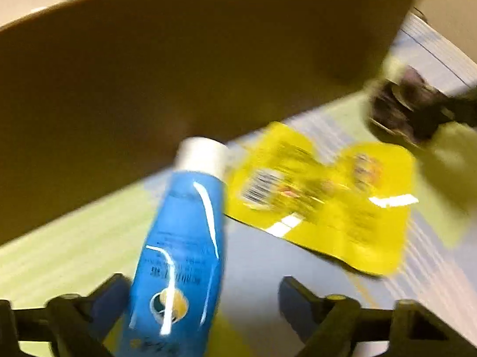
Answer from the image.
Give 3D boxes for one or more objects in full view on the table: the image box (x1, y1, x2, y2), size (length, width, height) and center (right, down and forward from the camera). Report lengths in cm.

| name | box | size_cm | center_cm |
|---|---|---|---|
| yellow plastic packet | [226, 122, 417, 275] | [10.3, 7.3, 3.0] | [5.2, 0.3, 18.2] |

